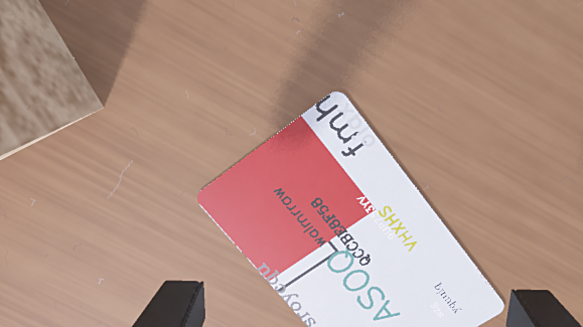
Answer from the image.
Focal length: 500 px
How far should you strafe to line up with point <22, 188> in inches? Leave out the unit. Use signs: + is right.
-3.9
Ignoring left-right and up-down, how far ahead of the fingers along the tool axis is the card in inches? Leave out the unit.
1.1
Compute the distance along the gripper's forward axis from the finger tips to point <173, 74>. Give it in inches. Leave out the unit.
1.2
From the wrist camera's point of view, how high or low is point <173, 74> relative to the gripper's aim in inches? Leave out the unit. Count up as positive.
2.0
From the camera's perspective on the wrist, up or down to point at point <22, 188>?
up
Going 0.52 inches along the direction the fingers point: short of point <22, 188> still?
yes
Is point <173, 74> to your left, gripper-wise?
yes
